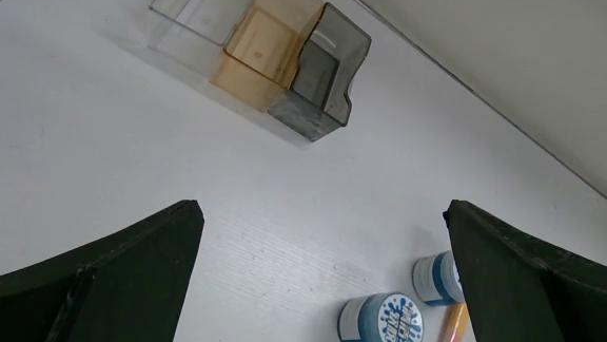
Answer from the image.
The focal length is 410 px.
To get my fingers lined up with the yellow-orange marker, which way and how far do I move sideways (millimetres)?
Approximately 158 mm to the right.
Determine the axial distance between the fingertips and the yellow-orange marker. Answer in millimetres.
About 99 mm, forward only.
